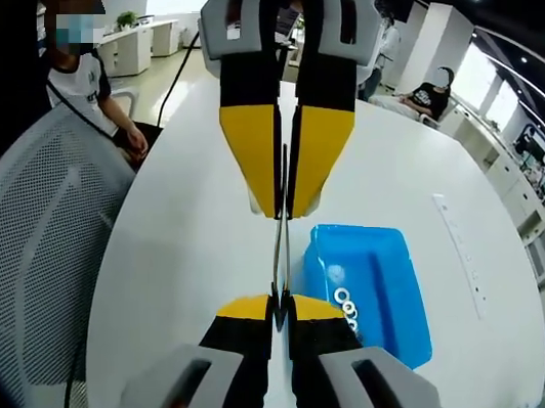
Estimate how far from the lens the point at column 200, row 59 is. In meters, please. about 2.911 m
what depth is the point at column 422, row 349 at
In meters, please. about 0.146 m
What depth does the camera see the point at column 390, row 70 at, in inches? about 130.4 in
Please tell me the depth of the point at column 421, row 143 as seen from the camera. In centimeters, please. about 56.5 cm
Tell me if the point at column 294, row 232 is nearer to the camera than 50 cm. yes
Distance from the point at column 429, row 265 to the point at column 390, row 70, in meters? about 4.675 m
